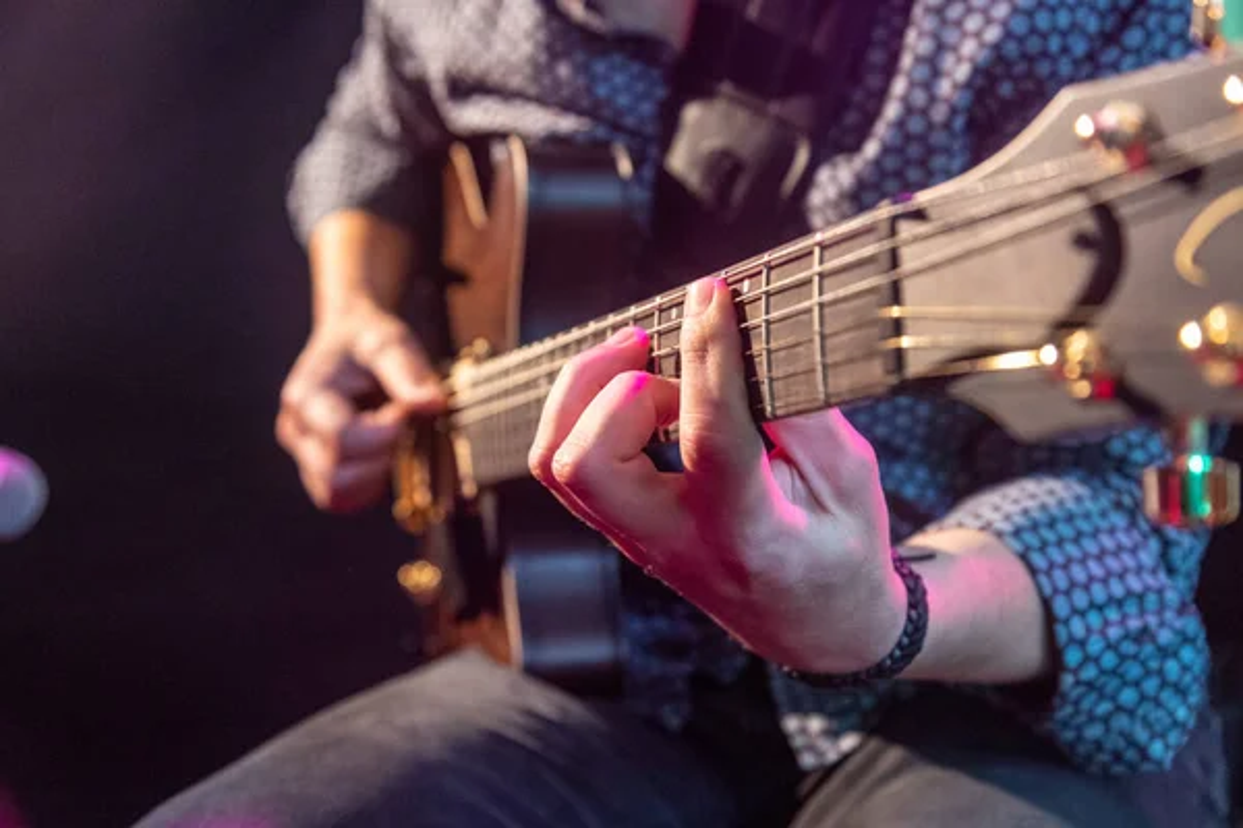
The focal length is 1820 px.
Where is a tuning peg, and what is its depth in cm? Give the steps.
Location: (1192, 483)
Edge pixels: (1190, 419), (1194, 526)
Apparent size = √((1194 - 1190)² + (526 - 419)²) = 107 px
Actual size ≈ 3.8 cm
Distance from the camera = focal length · actual size / apparent size = 1820 · 3.8 / 107 = 64.6 cm
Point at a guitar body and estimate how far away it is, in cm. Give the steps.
Location: (500, 305)
Edge pixels: (533, 148), (533, 673)
Apparent size = 673 - 148 = 525 px
Actual size ≈ 29.9 cm
Distance from the camera = focal length · actual size / apparent size = 1820 · 29.9 / 525 = 103.7 cm
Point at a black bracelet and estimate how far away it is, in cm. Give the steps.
Location: (898, 651)
Edge pixels: (840, 686), (927, 590)
Apparent size = √((927 - 840)² + (686 - 590)²) = 130 px
Actual size ≈ 5.7 cm
Distance from the camera = focal length · actual size / apparent size = 1820 · 5.7 / 130 = 79.8 cm
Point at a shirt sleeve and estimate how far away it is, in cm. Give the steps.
Location: (1101, 599)
Edge pixels: (1059, 446), (1150, 769)
Apparent size = √((1150 - 1059)² + (769 - 446)²) = 336 px
Actual size ≈ 15.8 cm
Distance from the camera = focal length · actual size / apparent size = 1820 · 15.8 / 336 = 85.6 cm
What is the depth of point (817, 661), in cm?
80.2
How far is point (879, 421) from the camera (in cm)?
94.0
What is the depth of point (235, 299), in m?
1.50
